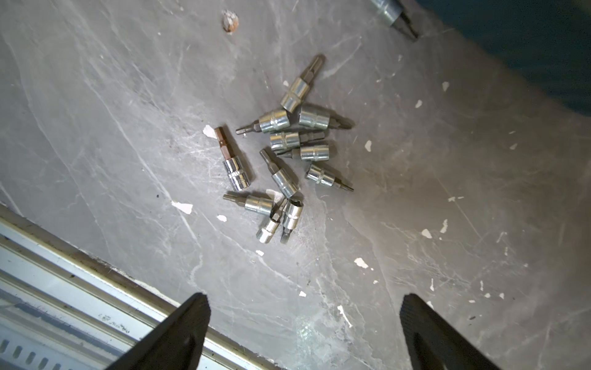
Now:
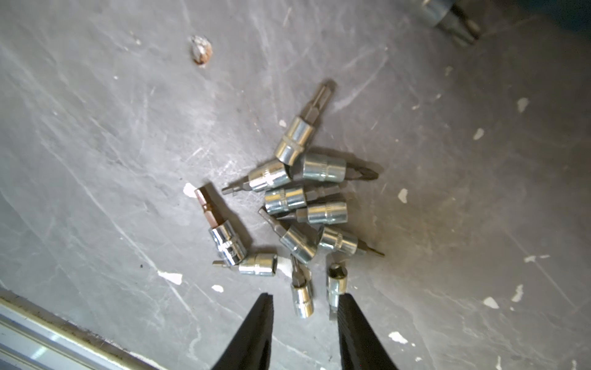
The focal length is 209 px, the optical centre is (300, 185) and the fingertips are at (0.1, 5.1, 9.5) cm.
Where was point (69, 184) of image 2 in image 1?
[103, 118]
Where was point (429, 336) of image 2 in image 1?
[383, 262]
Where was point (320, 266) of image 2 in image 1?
[305, 200]
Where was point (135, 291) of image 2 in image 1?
[148, 219]
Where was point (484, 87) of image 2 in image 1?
[422, 71]
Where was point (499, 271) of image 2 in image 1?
[431, 208]
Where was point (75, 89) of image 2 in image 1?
[123, 39]
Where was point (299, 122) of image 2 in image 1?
[299, 80]
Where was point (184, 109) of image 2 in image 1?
[212, 65]
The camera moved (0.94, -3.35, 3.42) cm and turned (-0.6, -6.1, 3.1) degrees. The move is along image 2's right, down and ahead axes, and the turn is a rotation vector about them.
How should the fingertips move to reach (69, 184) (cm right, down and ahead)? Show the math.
Same point in image 1: (103, 118)
Lens distortion: small
Corrected for the turn = (103, 118) rotated by (0.6, 6.1, -3.1) degrees = (138, 131)
Parallax in x = 138 - 69 = 69 px
Pixels from centre = 138 - 300 = -162 px
Depth = (focal length · move right - pixels from centre · move ahead) / parallax = (209 · 0.94 - (-162) · 3.42) / 69 = (196.46 - (-554.04)) / 69 = 750.5 / 69 = 10.9 cm
Right of the camera ≈ -12.2 cm
Down from the camera ≈ -0.1 cm
From the fingertips = (right, down, depth) - fingertips = (-12.2, -0.1, 10.9) - (0.1, 5.1, 9.5) = (-12.3, -5.2, 1.4) cm
If I closed now, would that point be between the fingertips? no
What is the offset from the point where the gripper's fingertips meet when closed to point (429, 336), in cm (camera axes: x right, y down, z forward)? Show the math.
Same point in image 1: (383, 262)
Lens distortion: small
Corrected for the turn = (383, 262) rotated by (0.6, 6.1, -3.1) degrees = (414, 258)
Parallax in y = 258 - 336 = -78 px
Pixels from centre = 258 - 185 = 73 px
Depth = (focal length · move down - pixels from centre · move ahead) / parallax = (209 · (-3.35) - 73 · 3.42) / (-78) = (-700.15 - 249.66) / (-78) = -949.81 / (-78) = 12.2 cm
Right of the camera ≈ 7.6 cm
Down from the camera ≈ 8.3 cm
From the fingertips = (right, down, depth) - fingertips = (7.6, 8.3, 12.2) - (0.1, 5.1, 9.5) = (7.5, 3.2, 2.7) cm
If I closed now, would that point be between the fingertips? no
